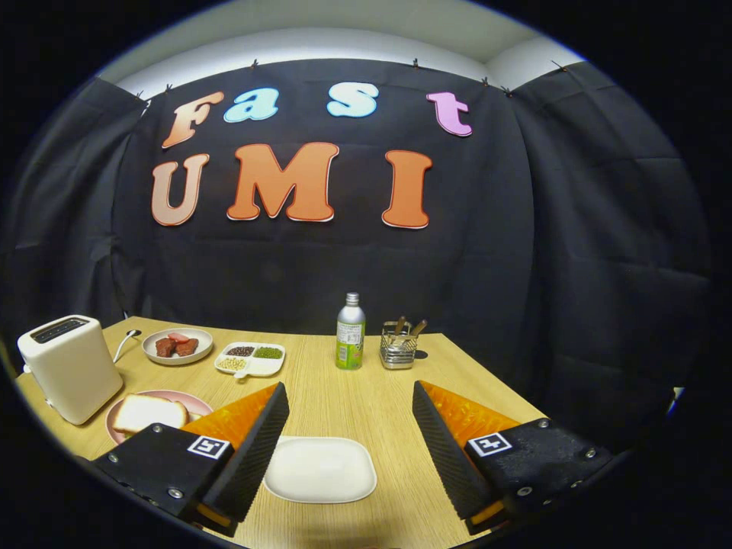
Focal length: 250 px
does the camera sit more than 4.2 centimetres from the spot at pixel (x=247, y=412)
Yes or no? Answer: Yes
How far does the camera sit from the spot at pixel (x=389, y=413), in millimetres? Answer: Approximately 381 millimetres
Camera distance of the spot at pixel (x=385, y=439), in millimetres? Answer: Approximately 308 millimetres
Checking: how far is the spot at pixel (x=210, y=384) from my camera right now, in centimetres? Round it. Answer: Approximately 40 centimetres
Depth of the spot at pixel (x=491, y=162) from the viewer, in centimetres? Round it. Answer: Approximately 77 centimetres
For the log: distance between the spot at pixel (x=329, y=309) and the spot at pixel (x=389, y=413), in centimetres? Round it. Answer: Approximately 50 centimetres
